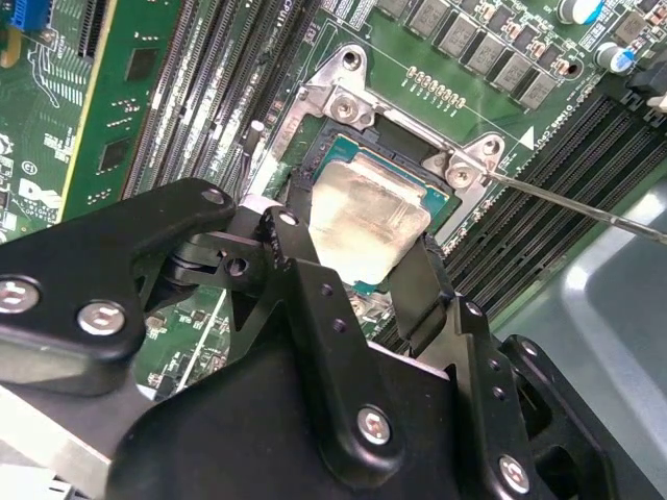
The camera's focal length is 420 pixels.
Q1. whether pixel column 335, row 35 is farther from the viewer than pixel column 321, row 375
Return a boolean.
A1. True

Q2. Camera-to-pixel column 483, row 93 range? (in cm) Just the number.
A2. 13.1

Q3. Compute the depth of pixel column 638, row 22 in camera coordinates. (in cm) Just the number.
A3. 11.9

Q4. How far back from the lens is pixel column 362, row 242? (in cm) Just the number.
A4. 14.9

